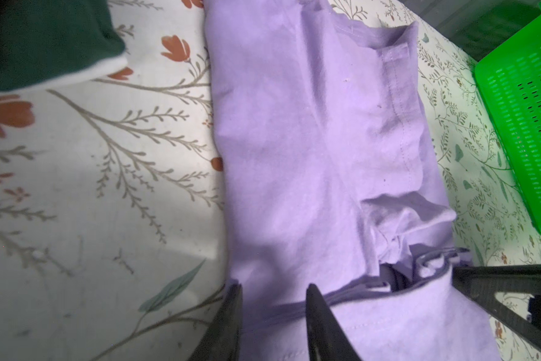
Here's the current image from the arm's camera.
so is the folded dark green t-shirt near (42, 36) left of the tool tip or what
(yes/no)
yes

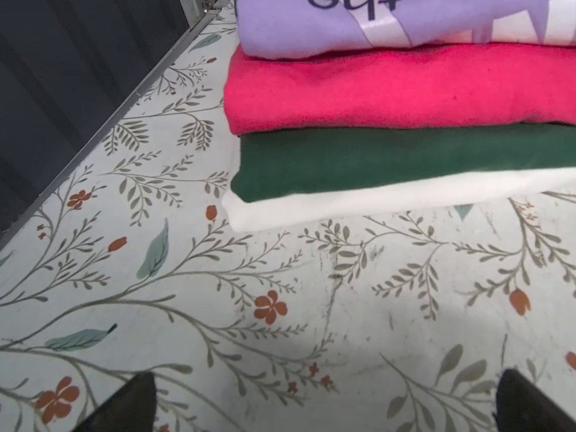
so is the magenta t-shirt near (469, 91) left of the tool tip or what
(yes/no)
no

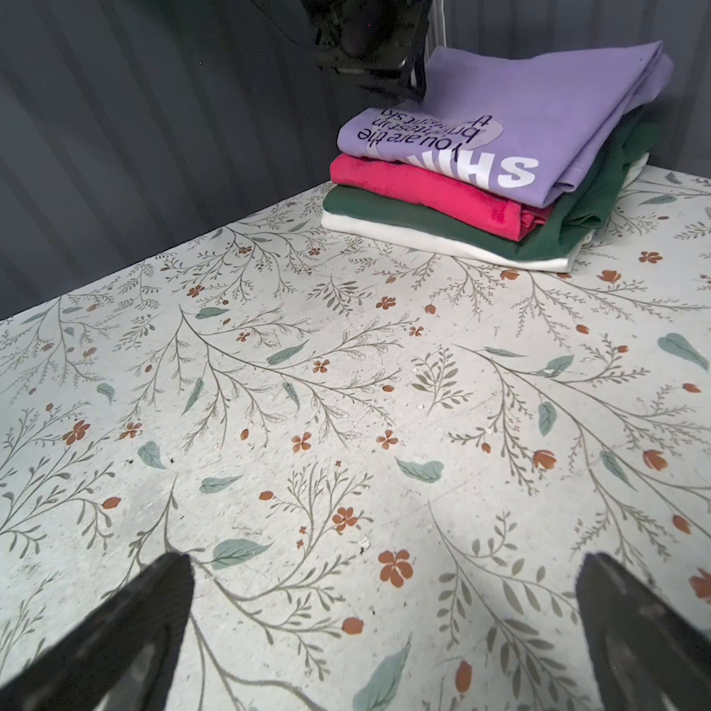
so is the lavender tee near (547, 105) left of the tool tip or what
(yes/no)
no

